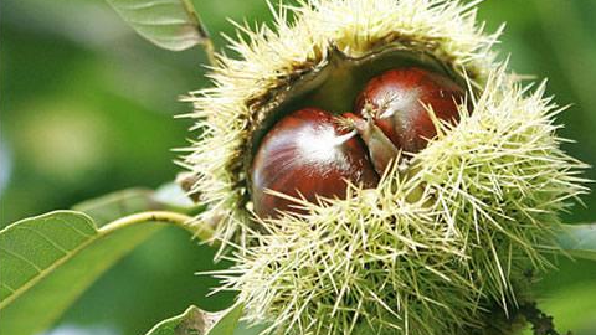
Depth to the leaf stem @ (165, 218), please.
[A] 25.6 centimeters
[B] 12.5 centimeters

[A]

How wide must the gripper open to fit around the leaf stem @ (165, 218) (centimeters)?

0.2 centimeters.

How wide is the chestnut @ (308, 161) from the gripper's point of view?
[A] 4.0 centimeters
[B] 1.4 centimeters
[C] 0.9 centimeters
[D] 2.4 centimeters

[D]

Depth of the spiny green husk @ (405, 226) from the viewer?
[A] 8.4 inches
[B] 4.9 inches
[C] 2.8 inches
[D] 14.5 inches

[A]

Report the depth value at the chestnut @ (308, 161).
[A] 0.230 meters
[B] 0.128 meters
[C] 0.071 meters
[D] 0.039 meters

[A]

